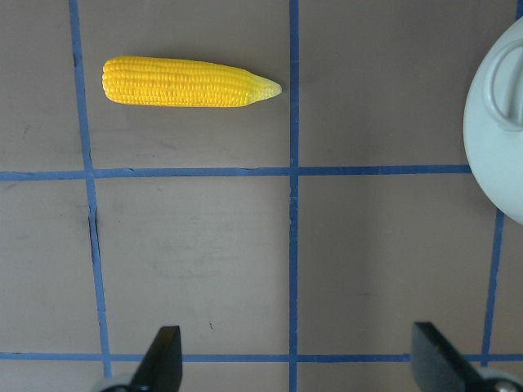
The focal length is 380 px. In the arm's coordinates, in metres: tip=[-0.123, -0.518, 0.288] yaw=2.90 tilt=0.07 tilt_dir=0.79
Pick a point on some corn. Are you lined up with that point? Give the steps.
Corn: at (189, 81)
Where the gripper would land: (282, 206)
Gap right in the picture ~ -0.094 m
Gap up in the picture ~ 0.135 m
Picture right, in the arm's axes = (cos(yaw), sin(yaw)) = (cos(2.90), sin(2.90)) = (-0.971, 0.239)
Picture up, in the arm's axes = (-sin(yaw), cos(yaw)) = (-0.239, -0.971)
Move = gap right * picture right + gap up * picture up = -0.094 * (-0.971, 0.239) + 0.135 * (-0.239, -0.971) = (0.059, -0.154) m
Goal = tip + move = (-0.123, -0.518) + (0.059, -0.154) = (-0.064, -0.672) m
Distance to move = sqrt(0.059**2 + (-0.154)**2) = 0.165 m
Lined up (within 0.02 m)? 0.165 >= 0.02, so no
